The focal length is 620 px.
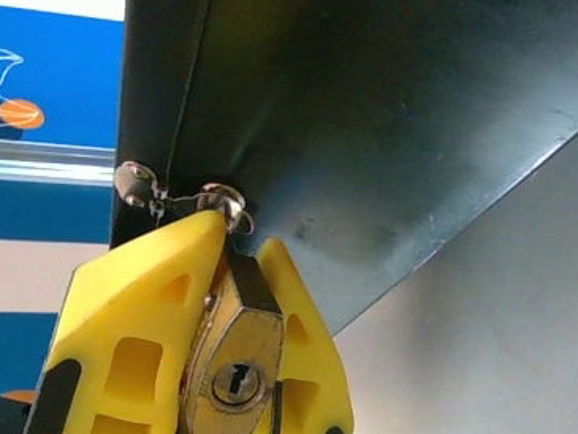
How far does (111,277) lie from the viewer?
0.374 ft

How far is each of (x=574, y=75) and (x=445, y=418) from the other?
0.17 meters

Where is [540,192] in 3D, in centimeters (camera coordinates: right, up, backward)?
(8.4, 0.8, -21.2)

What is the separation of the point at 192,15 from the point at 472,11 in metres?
0.05

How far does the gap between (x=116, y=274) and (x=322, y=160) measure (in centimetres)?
5.8

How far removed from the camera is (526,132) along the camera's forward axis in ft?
0.46

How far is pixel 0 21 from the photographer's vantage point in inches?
27.85

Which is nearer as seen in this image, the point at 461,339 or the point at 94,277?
the point at 94,277

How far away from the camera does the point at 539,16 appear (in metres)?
0.11

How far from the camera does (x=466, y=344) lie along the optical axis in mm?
245

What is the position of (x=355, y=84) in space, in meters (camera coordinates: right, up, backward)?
(0.013, 0.026, -0.125)

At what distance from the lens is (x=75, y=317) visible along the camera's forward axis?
10.8cm

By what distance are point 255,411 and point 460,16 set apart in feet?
0.25

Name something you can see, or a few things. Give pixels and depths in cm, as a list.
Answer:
- padlock (239,341): 9.9 cm
- key (274,433): 10.5 cm
- keyhole (228,385): 10.2 cm

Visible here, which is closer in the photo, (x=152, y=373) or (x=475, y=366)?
(x=152, y=373)

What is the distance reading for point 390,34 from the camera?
112 mm

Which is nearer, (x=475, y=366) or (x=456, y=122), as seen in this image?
(x=456, y=122)

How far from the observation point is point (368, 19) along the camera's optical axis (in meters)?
0.11
